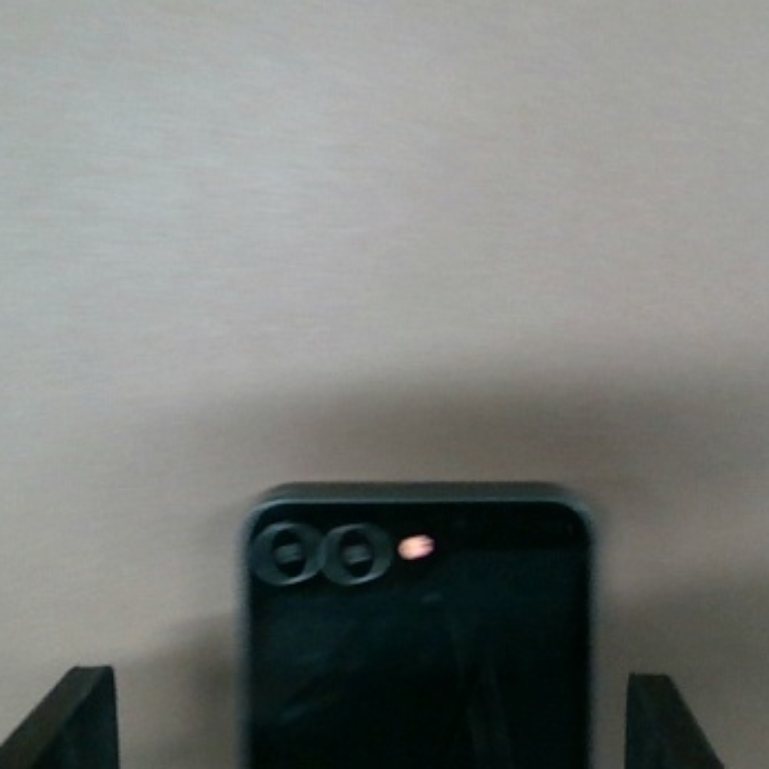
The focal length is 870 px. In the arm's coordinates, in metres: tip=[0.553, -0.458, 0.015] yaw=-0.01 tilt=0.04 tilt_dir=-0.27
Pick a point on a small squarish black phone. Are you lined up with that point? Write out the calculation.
Small squarish black phone: at (417, 712)
Spot straight below the gripper: (374, 689)
Gap right in the picture ≈ 0.008 m
Gap up in the picture ≈ -0.005 m
Picture right, in the arm's axes = (cos(yaw), sin(yaw)) = (cos(-0.01), sin(-0.01)) = (1.000, -0.010)
Picture up, in the arm's axes = (-sin(yaw), cos(yaw)) = (0.010, 1.000)
Move = gap right × picture right + gap up × picture up = 0.008 × (1.000, -0.010) + (-0.005) × (0.010, 1.000) = (0.008, -0.005) m
Goal = tip + move = (0.553, -0.458) + (0.008, -0.005) = (0.561, -0.463) m
Distance to move = √(0.008² + (-0.005)²) = 0.009 m
Lined up (within 0.02 m)? 0.009 < 0.02, so yes
